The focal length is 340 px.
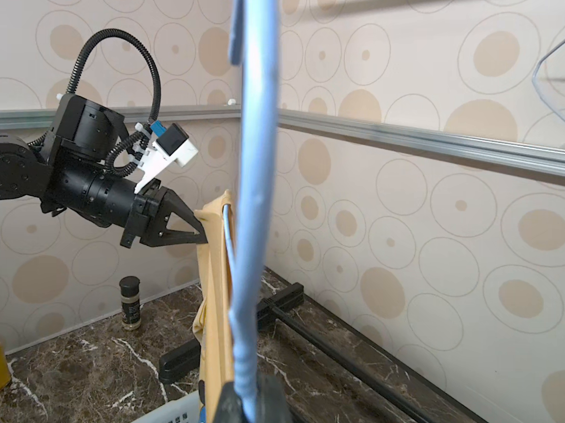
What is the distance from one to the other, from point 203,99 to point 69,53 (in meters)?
0.307

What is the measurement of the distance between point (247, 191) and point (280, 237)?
921mm

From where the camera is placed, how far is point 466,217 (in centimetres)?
61.3

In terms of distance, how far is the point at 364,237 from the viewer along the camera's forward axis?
0.777 metres

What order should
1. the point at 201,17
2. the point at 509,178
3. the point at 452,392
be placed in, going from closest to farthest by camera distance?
1. the point at 509,178
2. the point at 452,392
3. the point at 201,17

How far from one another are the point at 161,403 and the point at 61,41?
0.642 meters

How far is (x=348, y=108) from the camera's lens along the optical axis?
733 millimetres

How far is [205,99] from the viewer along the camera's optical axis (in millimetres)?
846

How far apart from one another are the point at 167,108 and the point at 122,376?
53.1 centimetres

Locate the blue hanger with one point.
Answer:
[255,136]

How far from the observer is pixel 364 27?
26.22 inches

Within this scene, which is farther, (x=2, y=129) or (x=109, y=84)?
(x=109, y=84)

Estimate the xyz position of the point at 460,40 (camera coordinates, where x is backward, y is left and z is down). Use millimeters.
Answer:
(-558, -274, -250)

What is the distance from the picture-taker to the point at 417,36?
1.972 ft

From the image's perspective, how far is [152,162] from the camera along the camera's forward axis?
406 mm

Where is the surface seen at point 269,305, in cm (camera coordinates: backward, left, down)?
(-78.8, 3.3, 19.7)

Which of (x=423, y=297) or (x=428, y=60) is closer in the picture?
(x=428, y=60)

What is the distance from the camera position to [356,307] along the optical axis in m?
0.828
